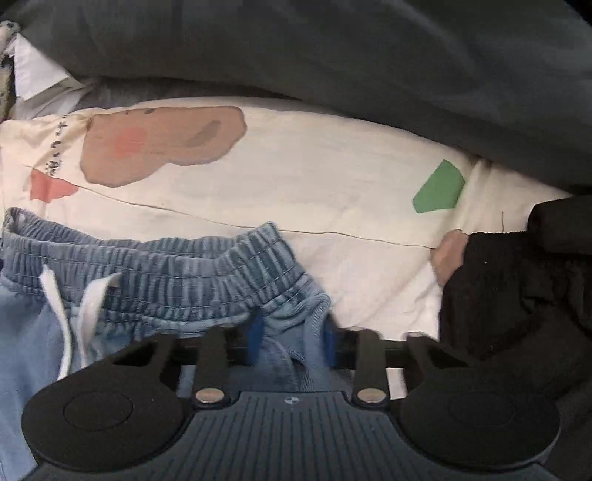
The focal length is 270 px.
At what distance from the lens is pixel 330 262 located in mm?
167

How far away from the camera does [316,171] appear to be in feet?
0.611

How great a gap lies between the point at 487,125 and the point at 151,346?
0.228 m

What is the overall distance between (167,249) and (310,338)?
0.090 m

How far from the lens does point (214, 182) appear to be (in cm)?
18.7

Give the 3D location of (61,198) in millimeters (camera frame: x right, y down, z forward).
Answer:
(-224, -51, 191)

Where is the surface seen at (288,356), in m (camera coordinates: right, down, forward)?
(-0.002, 0.050, 0.123)

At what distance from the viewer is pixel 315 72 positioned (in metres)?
0.171

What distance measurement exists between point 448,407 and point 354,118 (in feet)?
0.701

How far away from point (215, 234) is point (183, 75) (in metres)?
0.170

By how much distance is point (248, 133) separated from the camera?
197 mm

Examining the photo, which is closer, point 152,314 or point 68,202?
point 152,314

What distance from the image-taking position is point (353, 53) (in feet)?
0.478

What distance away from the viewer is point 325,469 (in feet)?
0.119

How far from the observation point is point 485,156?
0.542ft

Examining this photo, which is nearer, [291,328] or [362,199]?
[291,328]

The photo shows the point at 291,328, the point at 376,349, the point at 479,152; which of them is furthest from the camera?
the point at 479,152

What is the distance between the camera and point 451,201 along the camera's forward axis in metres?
0.172

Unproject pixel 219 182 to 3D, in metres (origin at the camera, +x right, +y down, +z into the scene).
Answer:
(-0.052, -0.049, 0.186)

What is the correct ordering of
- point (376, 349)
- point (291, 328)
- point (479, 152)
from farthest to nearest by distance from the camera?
point (479, 152) → point (291, 328) → point (376, 349)

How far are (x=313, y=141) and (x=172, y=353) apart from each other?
0.564ft

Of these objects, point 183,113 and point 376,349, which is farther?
point 183,113

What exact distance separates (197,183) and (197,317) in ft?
0.334
